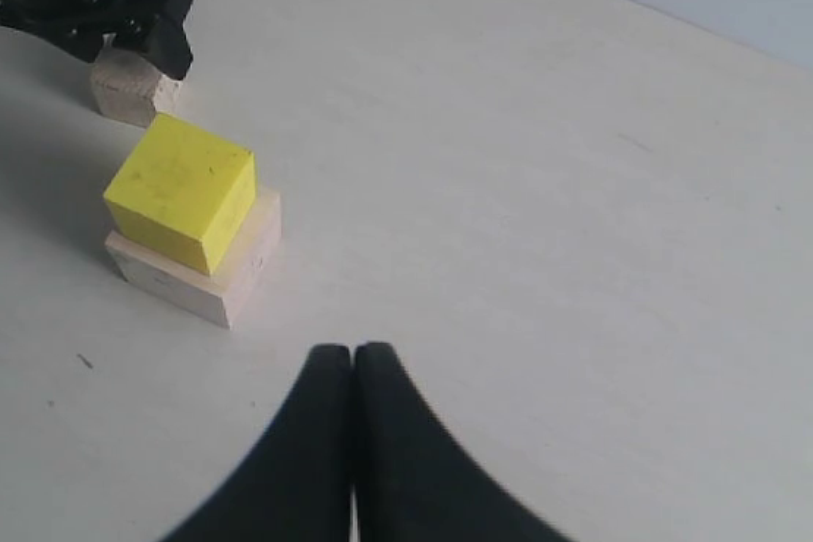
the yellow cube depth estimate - 39.5 centimeters
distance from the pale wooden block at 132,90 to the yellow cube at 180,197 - 17.1 centimeters
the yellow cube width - 7.9 centimeters
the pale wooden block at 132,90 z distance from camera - 53.2 centimeters
